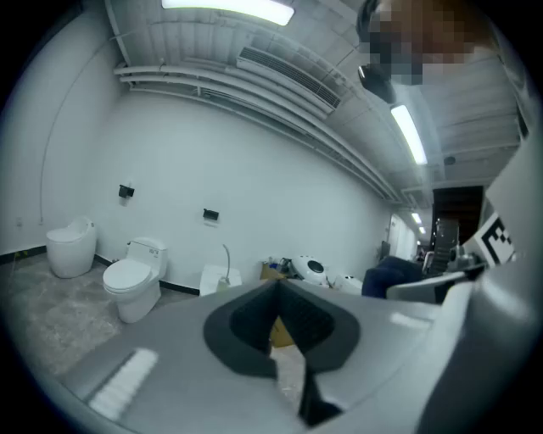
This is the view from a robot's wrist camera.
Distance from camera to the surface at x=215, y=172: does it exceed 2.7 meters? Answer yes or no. No
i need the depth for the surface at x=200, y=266 Depth: 143.3 centimeters.
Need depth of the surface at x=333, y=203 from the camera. Close to 223.8 centimeters.
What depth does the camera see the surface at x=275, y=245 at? It's roughly 179.8 centimeters from the lens.
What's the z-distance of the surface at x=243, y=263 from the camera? Its depth is about 164.0 centimeters.
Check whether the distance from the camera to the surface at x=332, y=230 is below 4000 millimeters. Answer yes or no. Yes
